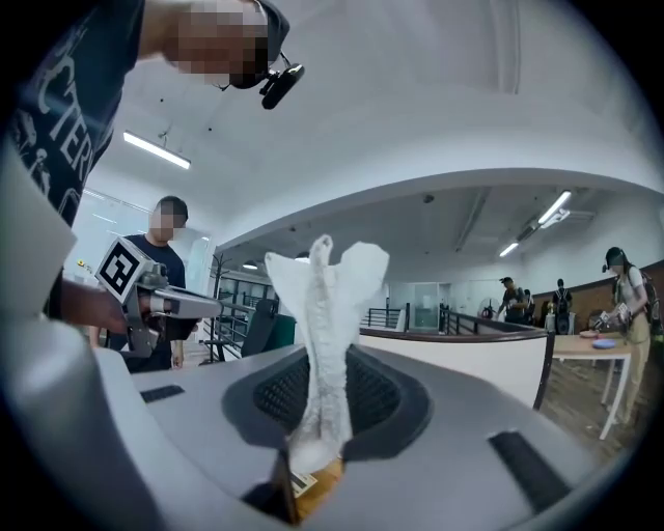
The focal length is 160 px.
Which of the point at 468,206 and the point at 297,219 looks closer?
the point at 297,219

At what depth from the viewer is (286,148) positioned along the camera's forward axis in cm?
238.5

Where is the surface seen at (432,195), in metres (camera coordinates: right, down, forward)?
(1.572, -1.086, 2.126)

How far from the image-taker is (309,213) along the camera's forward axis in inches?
68.46

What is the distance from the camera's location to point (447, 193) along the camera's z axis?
2.538m

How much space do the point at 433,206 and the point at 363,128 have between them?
7.831 feet

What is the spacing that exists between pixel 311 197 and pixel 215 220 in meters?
2.705

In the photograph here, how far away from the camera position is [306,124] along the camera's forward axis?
1970mm

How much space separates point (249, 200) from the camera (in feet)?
8.533

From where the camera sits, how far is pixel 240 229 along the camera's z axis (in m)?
2.470

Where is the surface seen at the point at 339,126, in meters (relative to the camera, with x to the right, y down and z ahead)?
(0.097, -1.936, 1.777)

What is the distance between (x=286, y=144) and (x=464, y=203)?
376.0 centimetres

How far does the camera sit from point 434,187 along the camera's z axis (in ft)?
3.612

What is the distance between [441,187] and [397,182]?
382mm

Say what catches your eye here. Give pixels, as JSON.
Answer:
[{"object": "cloth", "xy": [327, 322]}]

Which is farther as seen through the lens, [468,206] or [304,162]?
[468,206]

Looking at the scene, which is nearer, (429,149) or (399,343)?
(399,343)

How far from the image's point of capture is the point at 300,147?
213.3 cm
